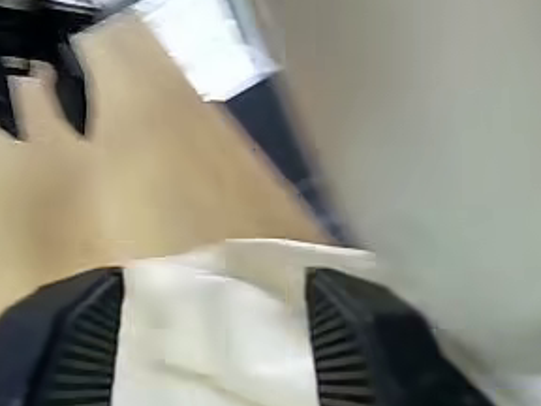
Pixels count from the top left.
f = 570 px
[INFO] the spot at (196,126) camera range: 537 mm
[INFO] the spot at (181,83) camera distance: 611 mm
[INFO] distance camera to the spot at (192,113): 558 mm
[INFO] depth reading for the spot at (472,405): 65 mm
